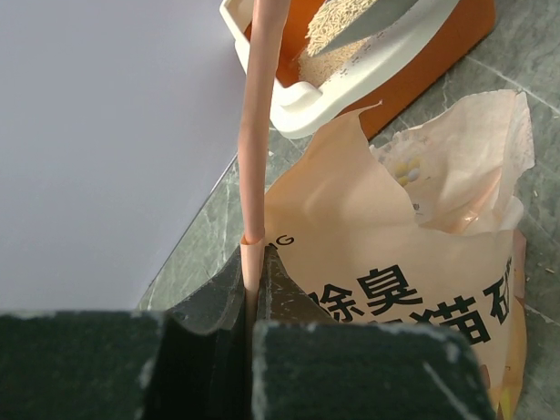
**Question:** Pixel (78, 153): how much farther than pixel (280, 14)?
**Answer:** 500 mm

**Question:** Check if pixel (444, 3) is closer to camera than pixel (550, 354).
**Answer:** no

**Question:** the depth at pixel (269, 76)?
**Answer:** 85 mm

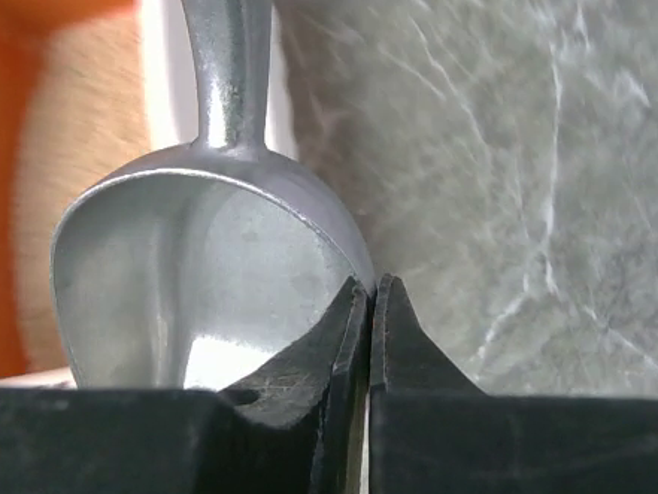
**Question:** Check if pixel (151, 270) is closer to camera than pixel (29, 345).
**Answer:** yes

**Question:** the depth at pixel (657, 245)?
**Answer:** 356 mm

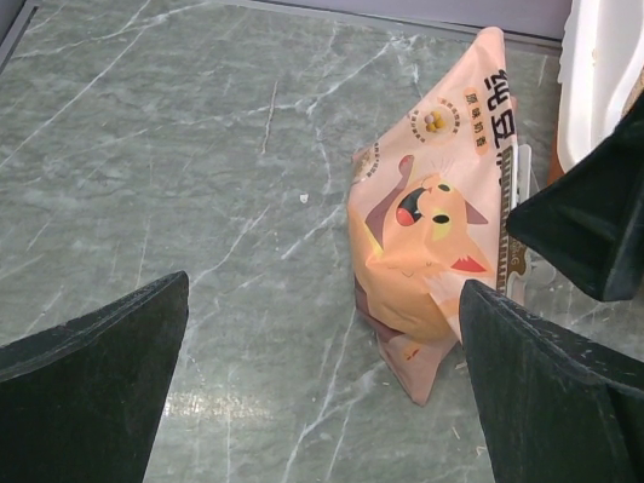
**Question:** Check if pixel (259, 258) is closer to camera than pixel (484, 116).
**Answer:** no

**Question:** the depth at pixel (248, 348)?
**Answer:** 396 mm

